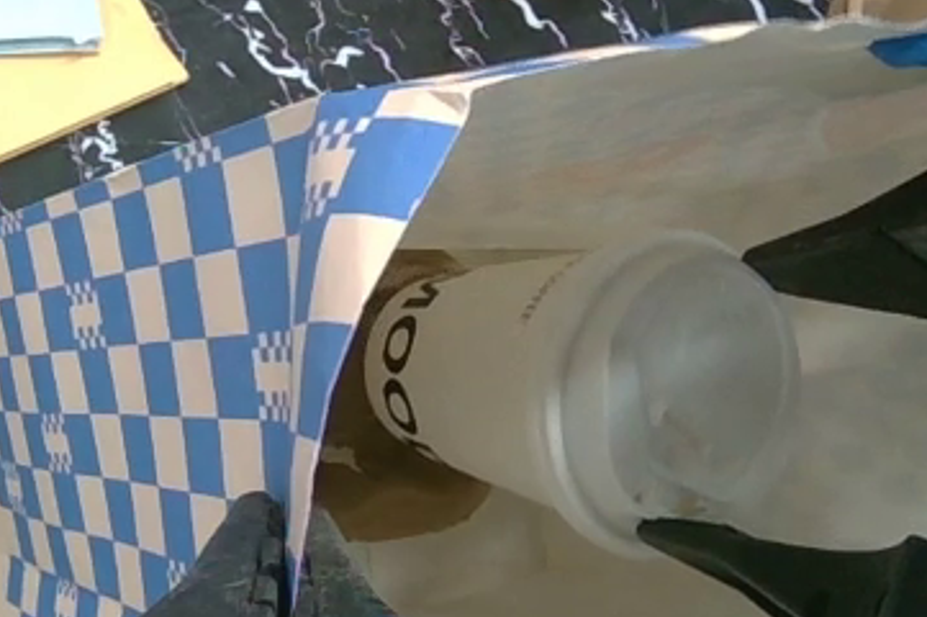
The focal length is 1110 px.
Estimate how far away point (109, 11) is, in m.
0.501
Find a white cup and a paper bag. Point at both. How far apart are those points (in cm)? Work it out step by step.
White cup: at (581, 376), depth ≈ 27.9 cm
Paper bag: at (98, 353), depth ≈ 19.8 cm
Gap in the image plane ≈ 10.6 cm
Depth gap = 27.9 - 19.8 = 8.1 cm
Straight-line distance = √(gap in the image plane² + depth gap²) = √(10.6² + 8.1²) = 13.3 cm
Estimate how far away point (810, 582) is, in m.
0.223
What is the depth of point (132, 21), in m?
0.503
